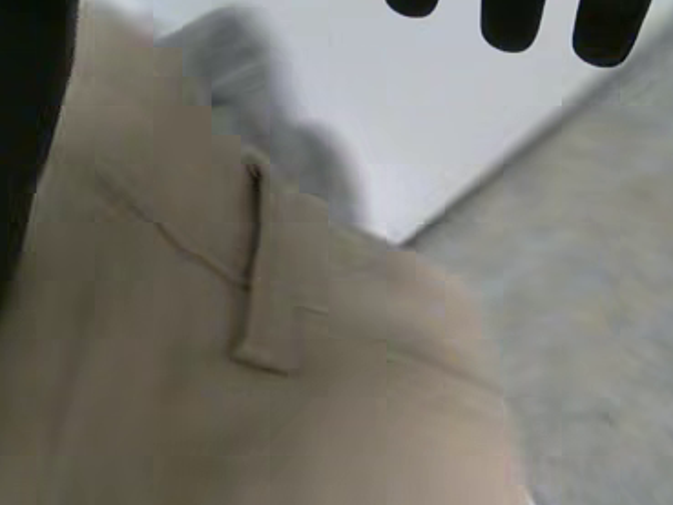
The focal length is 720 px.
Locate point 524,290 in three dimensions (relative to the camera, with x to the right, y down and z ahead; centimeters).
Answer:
(21.1, 4.3, 79.4)

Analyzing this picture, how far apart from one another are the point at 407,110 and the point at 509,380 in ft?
1.06

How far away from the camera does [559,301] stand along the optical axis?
0.76 m

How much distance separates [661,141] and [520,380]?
0.997ft

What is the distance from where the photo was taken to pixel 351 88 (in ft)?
2.62

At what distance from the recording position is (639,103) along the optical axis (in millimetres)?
818

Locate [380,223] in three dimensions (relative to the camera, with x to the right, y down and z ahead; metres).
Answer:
(0.056, -0.036, 0.913)

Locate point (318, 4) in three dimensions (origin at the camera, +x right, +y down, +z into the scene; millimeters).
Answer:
(-17, -244, 728)

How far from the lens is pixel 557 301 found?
2.484 feet

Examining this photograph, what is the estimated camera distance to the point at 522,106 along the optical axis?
864 mm

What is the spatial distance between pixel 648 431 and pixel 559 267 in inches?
8.53

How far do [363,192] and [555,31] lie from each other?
284mm

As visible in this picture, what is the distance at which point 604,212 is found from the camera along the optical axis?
0.78m

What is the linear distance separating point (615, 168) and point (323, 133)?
1.079 ft

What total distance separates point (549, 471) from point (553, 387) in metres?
0.09

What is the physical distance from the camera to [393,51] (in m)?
0.78

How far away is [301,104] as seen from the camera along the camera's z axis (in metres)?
0.79

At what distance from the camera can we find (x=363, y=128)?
82.9 cm
